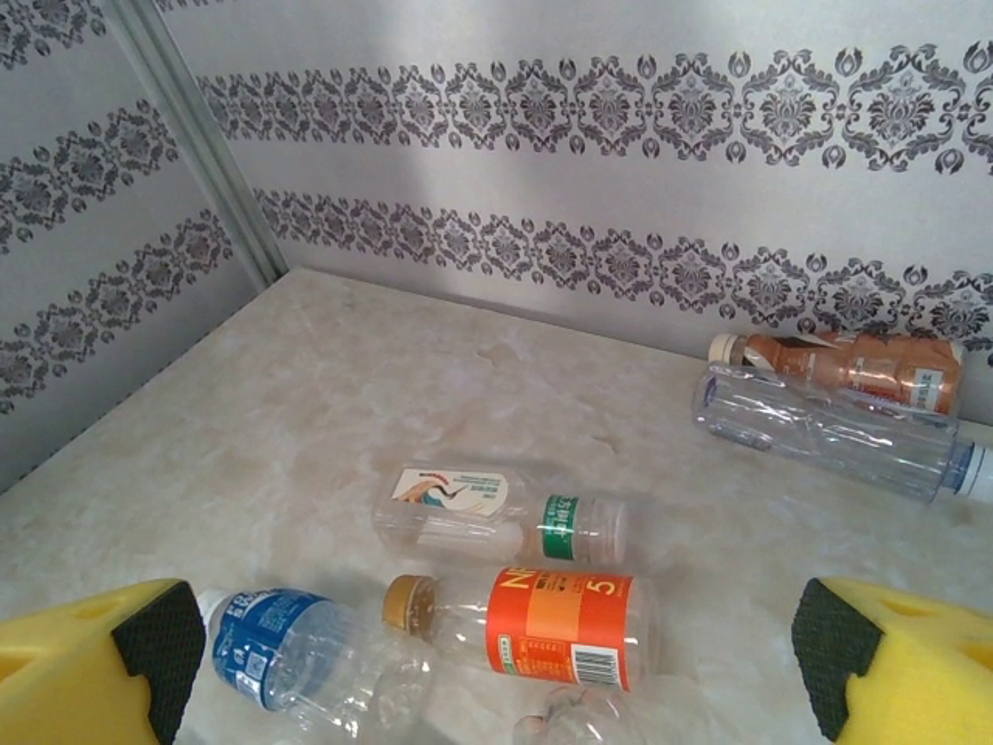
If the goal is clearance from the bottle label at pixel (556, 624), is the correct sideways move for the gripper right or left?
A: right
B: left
B
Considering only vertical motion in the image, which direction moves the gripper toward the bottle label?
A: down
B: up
A
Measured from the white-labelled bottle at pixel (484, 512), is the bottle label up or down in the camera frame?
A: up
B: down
B
